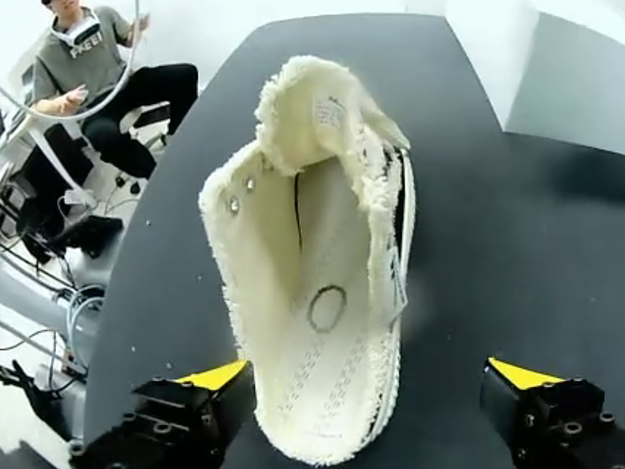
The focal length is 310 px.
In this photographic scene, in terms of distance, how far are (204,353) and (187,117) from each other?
310mm

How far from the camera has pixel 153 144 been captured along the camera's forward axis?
1635 mm

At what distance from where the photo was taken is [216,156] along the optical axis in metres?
0.31

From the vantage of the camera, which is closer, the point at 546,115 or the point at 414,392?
the point at 414,392

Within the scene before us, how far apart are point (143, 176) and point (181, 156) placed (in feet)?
3.91

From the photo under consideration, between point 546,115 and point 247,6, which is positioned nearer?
point 546,115

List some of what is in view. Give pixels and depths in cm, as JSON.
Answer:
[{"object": "sneaker", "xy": [319, 307], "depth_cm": 18.8}]

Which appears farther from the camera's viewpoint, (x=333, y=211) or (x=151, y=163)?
(x=151, y=163)

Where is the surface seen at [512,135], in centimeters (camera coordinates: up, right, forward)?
(10.7, 19.8, 25.6)

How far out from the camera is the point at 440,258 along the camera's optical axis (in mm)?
204

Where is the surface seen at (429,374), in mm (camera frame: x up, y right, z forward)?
(-86, 69, 166)

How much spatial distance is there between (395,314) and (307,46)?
0.45 meters

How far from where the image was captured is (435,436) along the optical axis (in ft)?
0.47

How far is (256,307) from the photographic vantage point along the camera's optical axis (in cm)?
15.7

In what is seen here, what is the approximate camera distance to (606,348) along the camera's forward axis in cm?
13.5

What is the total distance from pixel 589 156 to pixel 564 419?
32.6 cm

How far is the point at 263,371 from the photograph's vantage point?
0.496 ft

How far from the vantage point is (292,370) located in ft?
0.53
